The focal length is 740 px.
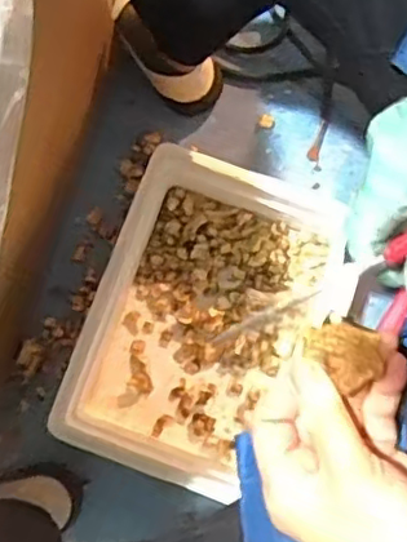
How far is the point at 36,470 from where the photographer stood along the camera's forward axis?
29.67 inches

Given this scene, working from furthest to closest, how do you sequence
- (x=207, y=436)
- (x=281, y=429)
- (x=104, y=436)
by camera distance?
(x=207, y=436) > (x=104, y=436) > (x=281, y=429)

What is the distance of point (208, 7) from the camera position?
569 millimetres

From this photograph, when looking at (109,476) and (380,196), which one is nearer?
(380,196)

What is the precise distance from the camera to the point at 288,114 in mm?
821

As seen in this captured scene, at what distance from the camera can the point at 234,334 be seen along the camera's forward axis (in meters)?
0.779

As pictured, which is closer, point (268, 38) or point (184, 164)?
point (184, 164)

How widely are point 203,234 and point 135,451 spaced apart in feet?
0.757

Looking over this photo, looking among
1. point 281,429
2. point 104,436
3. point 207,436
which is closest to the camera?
point 281,429

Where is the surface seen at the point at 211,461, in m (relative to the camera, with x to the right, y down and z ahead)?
(0.008, 0.191, 0.762)

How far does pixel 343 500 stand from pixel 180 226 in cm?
48.6

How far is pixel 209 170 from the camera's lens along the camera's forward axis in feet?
2.328

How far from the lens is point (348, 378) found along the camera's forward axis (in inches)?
13.05

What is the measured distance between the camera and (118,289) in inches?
30.65

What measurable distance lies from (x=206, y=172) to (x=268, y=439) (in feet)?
1.339

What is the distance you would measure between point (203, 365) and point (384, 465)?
0.471 metres

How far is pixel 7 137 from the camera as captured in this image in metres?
0.305

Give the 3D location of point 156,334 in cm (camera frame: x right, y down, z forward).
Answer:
(-4.9, 6.6, 77.8)

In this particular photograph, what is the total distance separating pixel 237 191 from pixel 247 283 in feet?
0.350

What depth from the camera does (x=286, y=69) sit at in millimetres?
813

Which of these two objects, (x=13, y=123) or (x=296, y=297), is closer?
(x=13, y=123)

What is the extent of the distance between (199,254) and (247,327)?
0.298 ft

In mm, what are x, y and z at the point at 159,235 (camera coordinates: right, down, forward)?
(-46, -38, 774)
